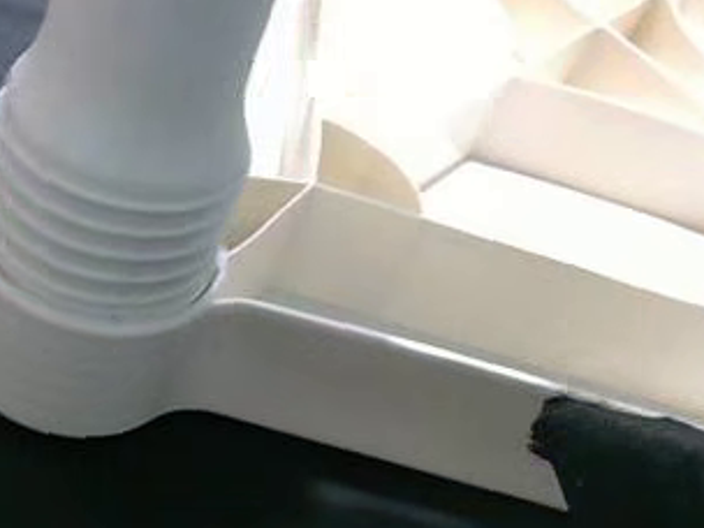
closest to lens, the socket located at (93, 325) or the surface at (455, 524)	the socket located at (93, 325)
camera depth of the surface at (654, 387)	0.209 m
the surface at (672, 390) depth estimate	0.209 m
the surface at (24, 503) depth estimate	0.168 m
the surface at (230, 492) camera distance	0.188 m
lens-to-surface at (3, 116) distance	0.154 m
